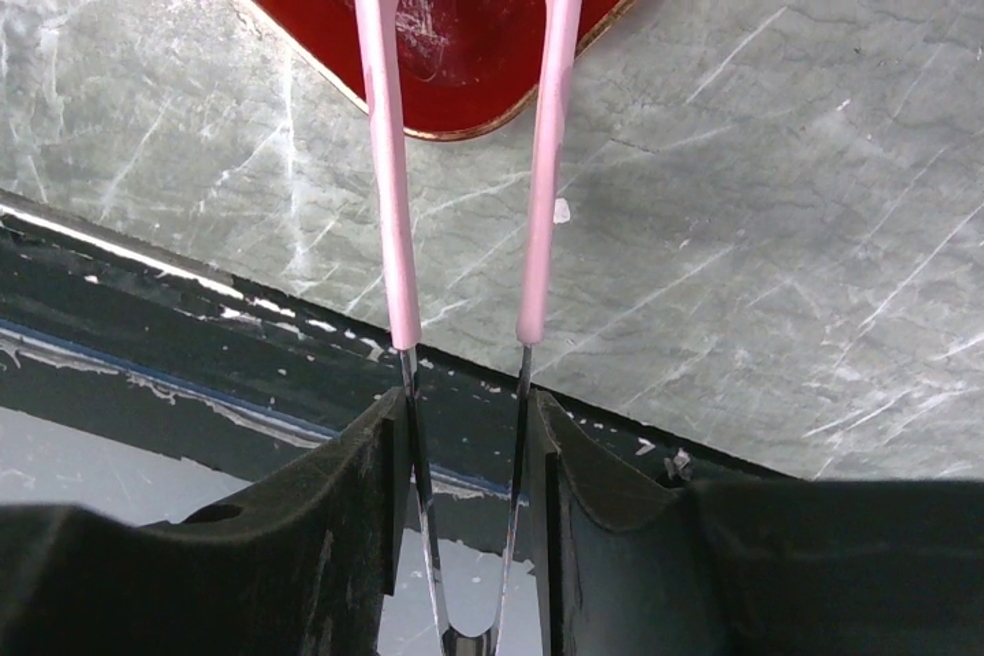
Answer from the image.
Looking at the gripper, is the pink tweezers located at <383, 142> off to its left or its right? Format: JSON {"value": "left"}
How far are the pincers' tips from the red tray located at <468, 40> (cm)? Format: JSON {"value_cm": 9.5}
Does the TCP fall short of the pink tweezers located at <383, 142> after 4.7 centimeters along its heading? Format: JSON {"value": false}
